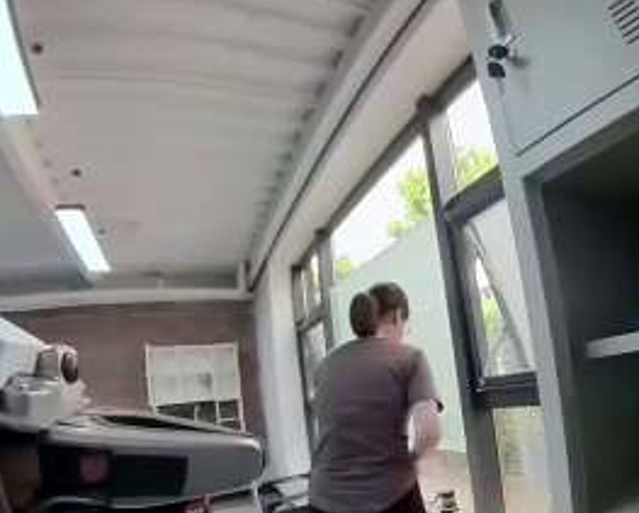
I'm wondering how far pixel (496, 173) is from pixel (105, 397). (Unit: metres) 4.424 metres
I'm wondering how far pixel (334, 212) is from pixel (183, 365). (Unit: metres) 2.587 metres
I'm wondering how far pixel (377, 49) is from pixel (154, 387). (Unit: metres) 3.980 metres
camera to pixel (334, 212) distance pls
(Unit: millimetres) 3138 millimetres
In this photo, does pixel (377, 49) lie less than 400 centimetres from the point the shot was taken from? yes
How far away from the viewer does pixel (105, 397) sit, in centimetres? 388.9 centimetres
